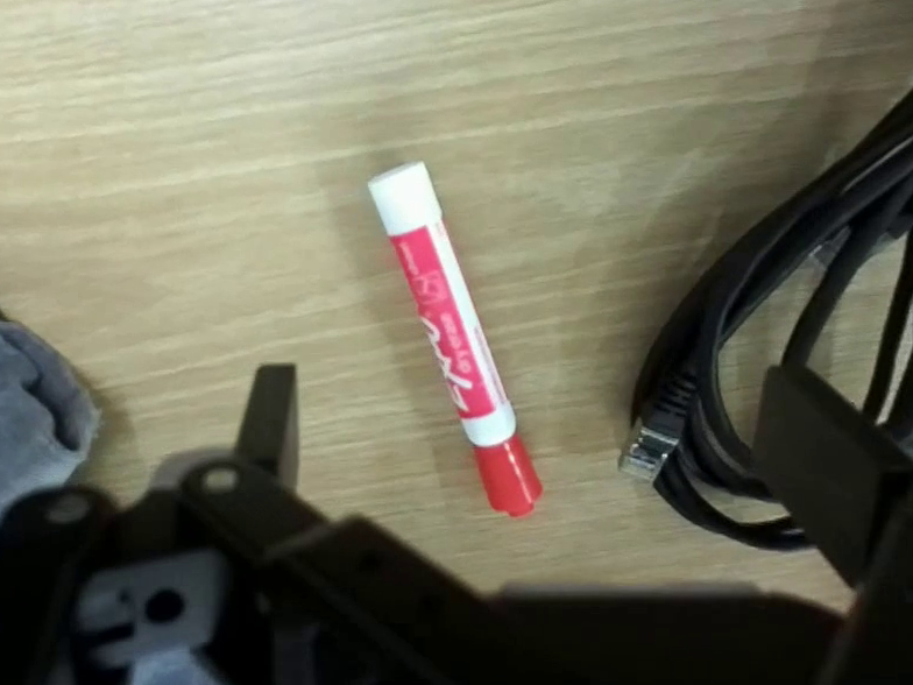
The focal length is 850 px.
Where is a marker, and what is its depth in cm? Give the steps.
Position in the image: (454, 331)
Opposite edges: (394, 169), (526, 514)
Size in pixels = √((526 − 394)² + (514 − 169)²) = 369 px
Real size ≈ 12.2 cm
Distance from the camera = focal length × real size / size in pixels = 850 × 12.2 / 369 = 28.1 cm
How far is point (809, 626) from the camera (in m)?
0.09
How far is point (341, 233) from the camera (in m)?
0.27
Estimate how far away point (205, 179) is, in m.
0.27
